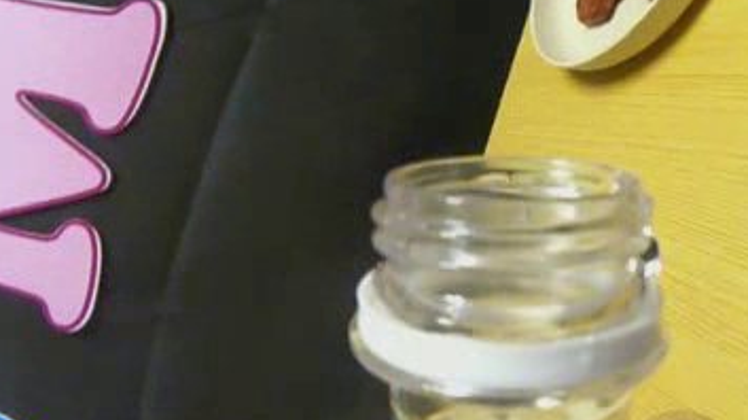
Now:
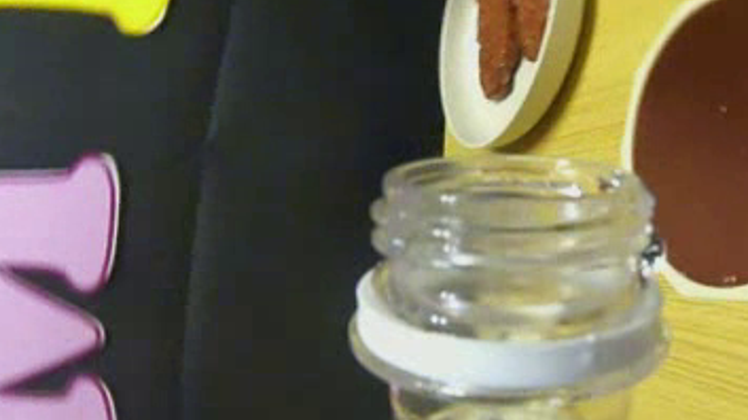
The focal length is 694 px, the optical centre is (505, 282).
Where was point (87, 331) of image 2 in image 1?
[93, 174]
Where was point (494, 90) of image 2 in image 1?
[592, 14]
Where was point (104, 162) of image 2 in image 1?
[156, 6]
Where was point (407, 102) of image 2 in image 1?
[487, 12]
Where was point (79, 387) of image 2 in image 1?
[70, 230]
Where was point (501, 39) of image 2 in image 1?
out of view
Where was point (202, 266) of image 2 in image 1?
[229, 135]
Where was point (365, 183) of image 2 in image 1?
[422, 83]
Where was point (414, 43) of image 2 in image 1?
out of view
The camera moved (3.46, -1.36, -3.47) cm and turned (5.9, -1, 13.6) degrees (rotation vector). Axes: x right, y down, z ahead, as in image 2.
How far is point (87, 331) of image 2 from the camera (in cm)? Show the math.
Same point in image 1: (93, 174)
Lens distortion: too large to triangulate
Depth ≈ 61.2 cm
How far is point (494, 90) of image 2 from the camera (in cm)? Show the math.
Same point in image 1: (592, 14)
Lens distortion: too large to triangulate
Depth ≈ 50.9 cm
